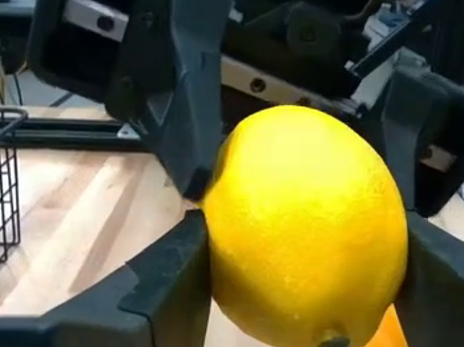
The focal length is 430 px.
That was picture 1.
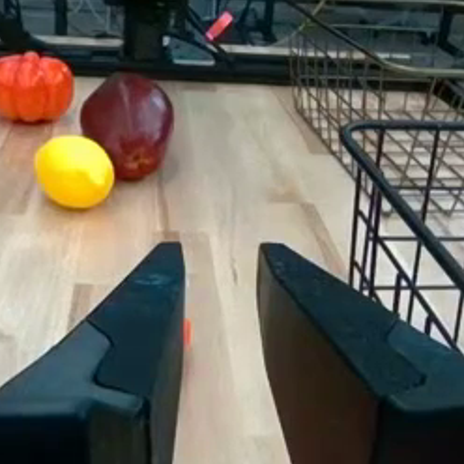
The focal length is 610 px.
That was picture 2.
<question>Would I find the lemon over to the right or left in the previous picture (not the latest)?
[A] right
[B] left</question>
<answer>A</answer>
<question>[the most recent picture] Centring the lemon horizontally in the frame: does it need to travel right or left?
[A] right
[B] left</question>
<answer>A</answer>
